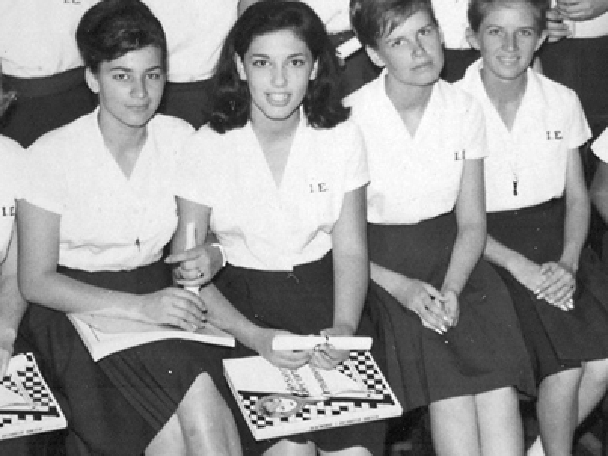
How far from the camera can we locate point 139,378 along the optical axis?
347cm

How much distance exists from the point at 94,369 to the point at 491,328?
973mm

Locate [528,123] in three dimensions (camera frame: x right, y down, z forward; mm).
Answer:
(580, -271, 3987)

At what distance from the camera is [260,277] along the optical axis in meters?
3.71

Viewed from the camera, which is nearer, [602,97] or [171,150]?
[171,150]

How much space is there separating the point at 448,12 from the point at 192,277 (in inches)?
54.2

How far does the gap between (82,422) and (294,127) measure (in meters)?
0.86

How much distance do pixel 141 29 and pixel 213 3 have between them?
942mm

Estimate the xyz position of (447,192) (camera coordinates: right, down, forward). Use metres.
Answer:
(0.36, -0.09, 3.85)

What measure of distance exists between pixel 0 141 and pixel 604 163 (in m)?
1.66

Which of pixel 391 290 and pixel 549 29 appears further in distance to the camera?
pixel 549 29

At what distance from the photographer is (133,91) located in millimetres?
3508

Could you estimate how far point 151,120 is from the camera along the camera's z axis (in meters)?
3.70

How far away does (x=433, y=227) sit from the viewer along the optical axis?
3.88 metres

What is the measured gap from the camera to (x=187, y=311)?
3485 mm

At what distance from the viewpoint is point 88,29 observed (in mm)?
3504

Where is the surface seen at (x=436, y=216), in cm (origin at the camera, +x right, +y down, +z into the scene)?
(33, -3, 389)

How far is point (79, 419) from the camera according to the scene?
3.44 metres

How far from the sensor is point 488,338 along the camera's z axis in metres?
3.73

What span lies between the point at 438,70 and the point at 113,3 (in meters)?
0.83
